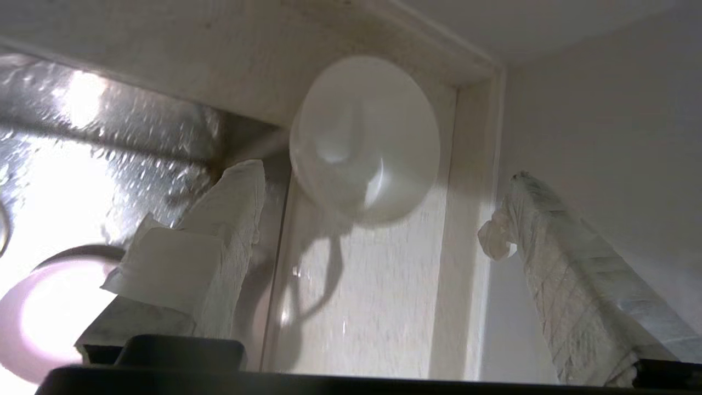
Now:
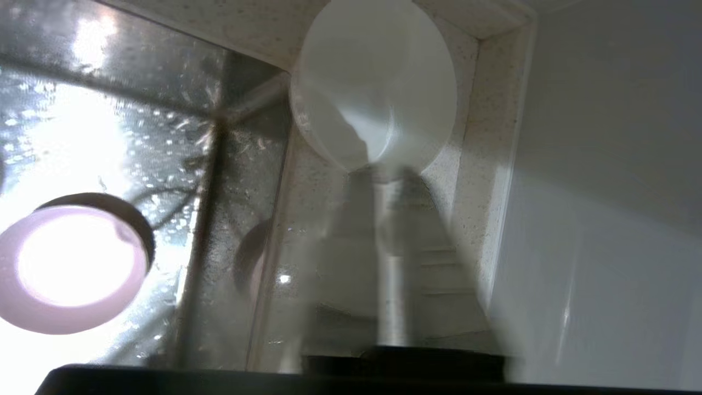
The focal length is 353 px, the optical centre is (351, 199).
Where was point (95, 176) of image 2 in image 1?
[96, 227]
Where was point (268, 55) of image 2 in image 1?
[268, 115]
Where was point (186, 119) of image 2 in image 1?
[186, 169]
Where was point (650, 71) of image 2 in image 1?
[605, 116]
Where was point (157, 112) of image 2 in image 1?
[158, 163]
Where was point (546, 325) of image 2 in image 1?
[538, 352]
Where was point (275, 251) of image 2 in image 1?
[279, 291]
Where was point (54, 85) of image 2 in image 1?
[61, 144]
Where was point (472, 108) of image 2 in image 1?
[454, 150]
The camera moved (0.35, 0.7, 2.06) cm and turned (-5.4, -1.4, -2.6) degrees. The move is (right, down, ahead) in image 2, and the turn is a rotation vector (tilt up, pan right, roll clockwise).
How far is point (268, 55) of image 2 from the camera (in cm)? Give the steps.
Same point in image 1: (268, 115)
Lens distortion: small
With the camera's turn undone = (268, 115) rotated by (5.4, 1.4, 2.6) degrees = (280, 76)
Disparity in y = 76 - 55 = 21 px
Pixels from centre = 76 - 199 = -123 px
Depth = (focal length * move down - pixels from centre * move ahead) / disparity = (353 * 0.7 - (-123) * 2.06) / 21 = (247.1 - (-253.38)) / 21 = 500.48 / 21 = 23.8 cm
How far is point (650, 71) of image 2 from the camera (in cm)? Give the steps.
Same point in image 1: (605, 116)
Lens distortion: small
With the camera's turn undone = (605, 116) rotated by (5.4, 1.4, 2.6) degrees = (630, 91)
Disparity in x = 630 - 650 = -20 px
Pixels from centre = 630 - 351 = 279 px
Depth = (focal length * move right - pixels from centre * move ahead) / disparity = (353 * 0.35 - 279 * 2.06) / (-20) = (123.55 - 574.74) / (-20) = -451.19 / (-20) = 22.6 cm
